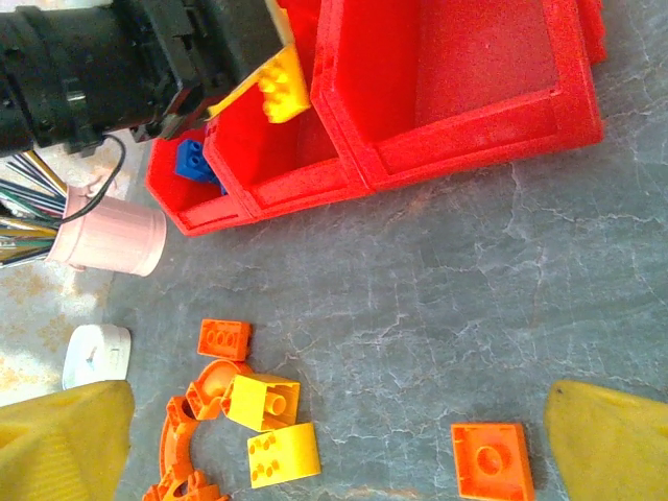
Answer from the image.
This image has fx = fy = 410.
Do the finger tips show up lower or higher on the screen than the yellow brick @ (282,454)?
higher

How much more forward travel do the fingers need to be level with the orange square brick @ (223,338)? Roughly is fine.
about 22 cm

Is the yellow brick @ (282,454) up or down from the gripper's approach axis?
down

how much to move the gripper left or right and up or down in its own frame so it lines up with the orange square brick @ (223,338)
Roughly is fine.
10 cm left and 16 cm down

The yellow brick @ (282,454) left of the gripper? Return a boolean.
true

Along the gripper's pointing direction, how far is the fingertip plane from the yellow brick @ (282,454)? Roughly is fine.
about 11 cm

